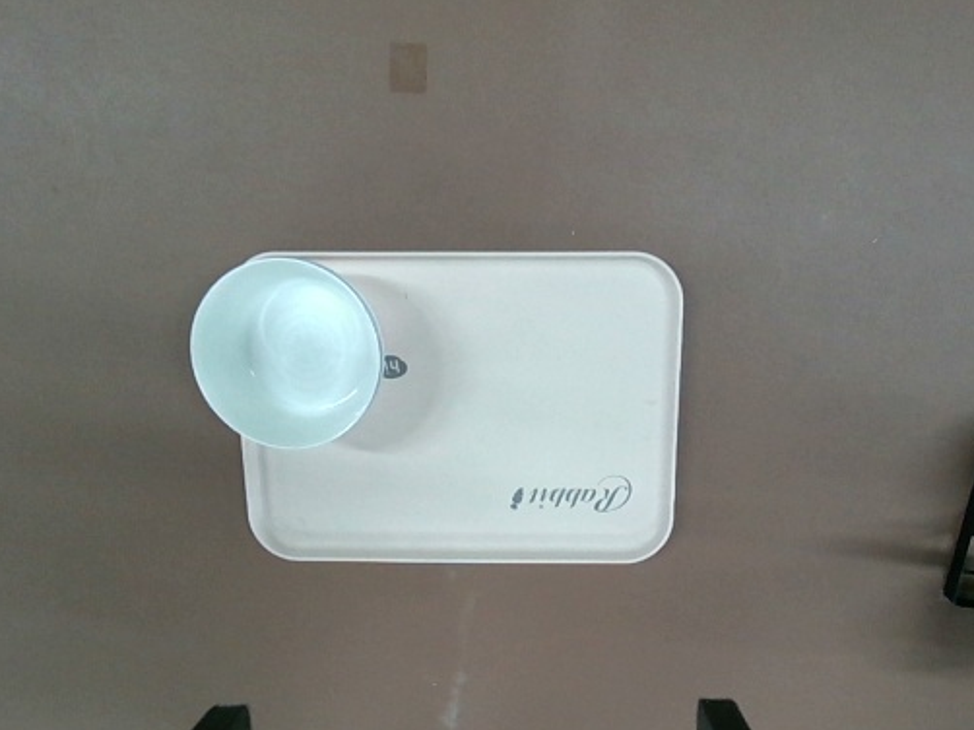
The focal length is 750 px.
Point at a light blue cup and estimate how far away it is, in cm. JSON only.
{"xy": [284, 334], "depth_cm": 50.0}
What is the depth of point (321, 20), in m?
0.469
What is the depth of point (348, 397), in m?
0.499
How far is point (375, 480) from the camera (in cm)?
53.8
